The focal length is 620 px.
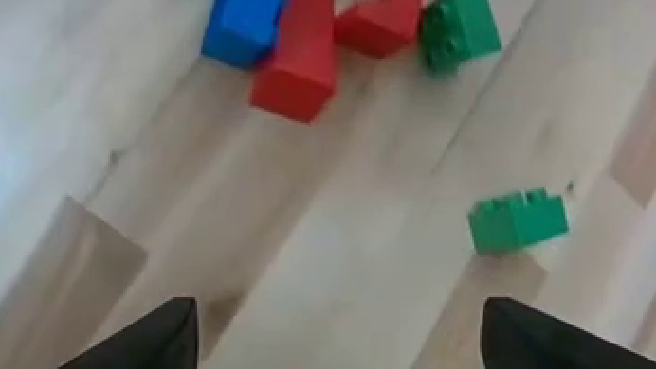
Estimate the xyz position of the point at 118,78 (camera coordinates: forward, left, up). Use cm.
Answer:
(24.3, 8.4, 4.2)

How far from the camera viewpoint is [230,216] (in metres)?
0.258

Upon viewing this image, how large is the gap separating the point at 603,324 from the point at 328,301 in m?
0.173

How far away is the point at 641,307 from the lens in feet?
1.198

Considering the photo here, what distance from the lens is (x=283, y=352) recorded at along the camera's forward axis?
262mm

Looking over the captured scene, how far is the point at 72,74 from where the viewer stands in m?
0.235

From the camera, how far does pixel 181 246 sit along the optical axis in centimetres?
24.7

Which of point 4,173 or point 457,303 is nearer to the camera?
point 4,173

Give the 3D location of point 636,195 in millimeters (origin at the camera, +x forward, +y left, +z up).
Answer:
(372, -180, -7)

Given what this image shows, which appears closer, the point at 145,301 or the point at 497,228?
the point at 145,301

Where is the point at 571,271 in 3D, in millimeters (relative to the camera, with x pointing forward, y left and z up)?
(343, -133, -48)

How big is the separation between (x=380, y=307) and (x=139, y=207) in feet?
0.392

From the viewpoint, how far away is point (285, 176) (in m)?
0.272

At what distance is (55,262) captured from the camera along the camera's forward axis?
0.738ft

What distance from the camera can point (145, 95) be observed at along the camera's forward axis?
0.248 meters

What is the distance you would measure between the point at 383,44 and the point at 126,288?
155 millimetres

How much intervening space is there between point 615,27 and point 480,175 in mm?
138

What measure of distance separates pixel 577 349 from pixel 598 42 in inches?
12.91

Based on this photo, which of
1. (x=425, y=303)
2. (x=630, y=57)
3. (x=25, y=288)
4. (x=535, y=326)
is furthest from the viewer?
(x=630, y=57)

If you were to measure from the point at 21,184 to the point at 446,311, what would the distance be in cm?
20.0

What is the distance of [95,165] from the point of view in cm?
23.6

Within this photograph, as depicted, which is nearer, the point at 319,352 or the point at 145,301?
the point at 145,301

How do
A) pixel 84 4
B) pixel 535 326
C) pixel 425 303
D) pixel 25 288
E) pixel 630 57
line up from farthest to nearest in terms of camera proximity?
pixel 630 57
pixel 425 303
pixel 84 4
pixel 25 288
pixel 535 326
